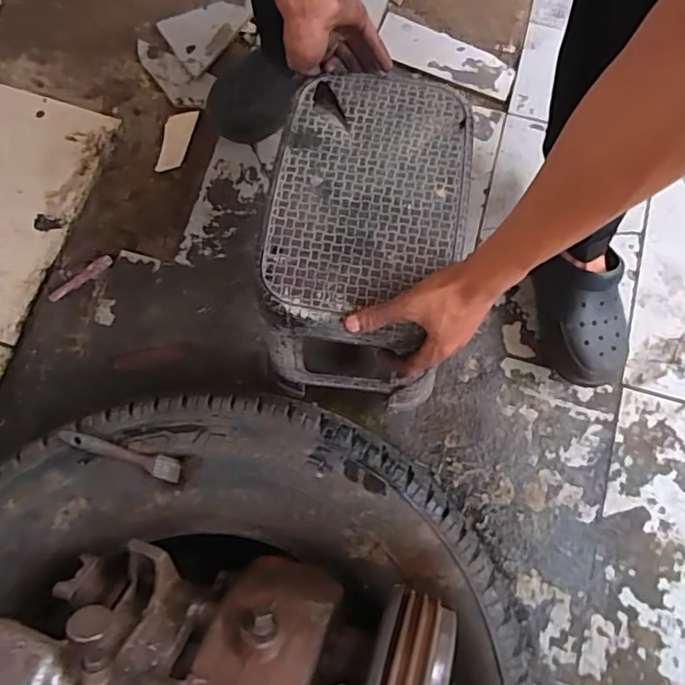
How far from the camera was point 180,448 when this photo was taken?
0.62 metres

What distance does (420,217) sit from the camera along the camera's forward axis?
1.768ft

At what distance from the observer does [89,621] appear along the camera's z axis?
1.745ft

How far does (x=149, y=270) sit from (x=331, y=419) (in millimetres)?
391

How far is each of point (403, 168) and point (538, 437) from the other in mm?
460

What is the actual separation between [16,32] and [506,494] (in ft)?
3.54

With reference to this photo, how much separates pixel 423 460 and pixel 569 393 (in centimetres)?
23.6

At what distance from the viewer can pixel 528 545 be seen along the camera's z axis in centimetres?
78.4

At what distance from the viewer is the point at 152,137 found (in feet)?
2.95

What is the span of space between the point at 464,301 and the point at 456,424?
1.257ft

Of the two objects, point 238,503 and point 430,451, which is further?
point 430,451

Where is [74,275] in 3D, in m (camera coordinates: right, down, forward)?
(-0.395, -0.101, 0.826)

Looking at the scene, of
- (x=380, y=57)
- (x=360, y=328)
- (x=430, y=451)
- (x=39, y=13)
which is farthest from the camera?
(x=39, y=13)

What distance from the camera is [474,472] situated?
0.80 metres

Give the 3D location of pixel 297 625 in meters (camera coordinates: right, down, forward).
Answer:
(-0.040, 0.248, 0.513)

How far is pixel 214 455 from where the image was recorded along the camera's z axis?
2.037ft

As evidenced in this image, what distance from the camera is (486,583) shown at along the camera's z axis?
61.8 cm

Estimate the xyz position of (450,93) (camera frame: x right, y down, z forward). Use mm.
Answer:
(115, -265, 575)

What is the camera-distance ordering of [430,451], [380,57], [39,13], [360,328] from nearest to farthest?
1. [360,328]
2. [380,57]
3. [430,451]
4. [39,13]

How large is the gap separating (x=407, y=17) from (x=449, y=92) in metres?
0.49

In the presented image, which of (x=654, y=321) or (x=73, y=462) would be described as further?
(x=654, y=321)

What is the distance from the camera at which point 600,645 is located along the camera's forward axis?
76.5 cm

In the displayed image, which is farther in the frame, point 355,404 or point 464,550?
point 355,404
